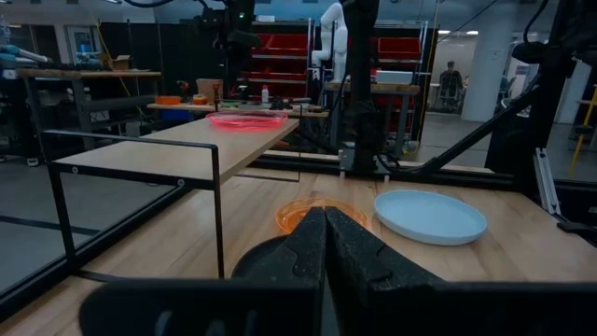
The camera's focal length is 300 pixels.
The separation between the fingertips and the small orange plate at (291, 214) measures 446 millimetres.
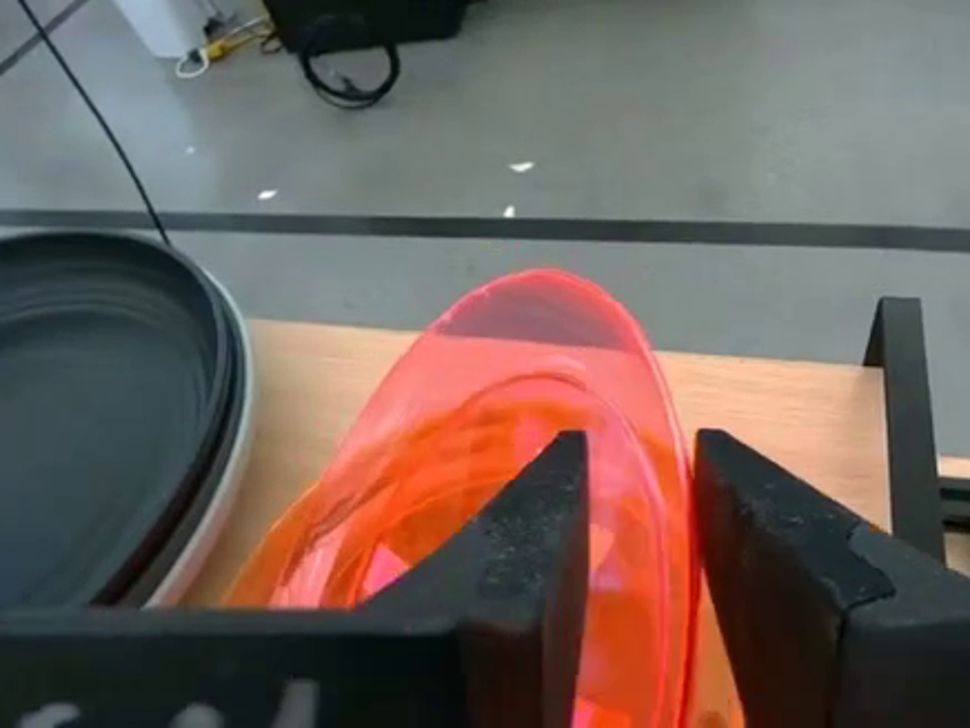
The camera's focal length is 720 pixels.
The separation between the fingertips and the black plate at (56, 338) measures 259 millimetres.
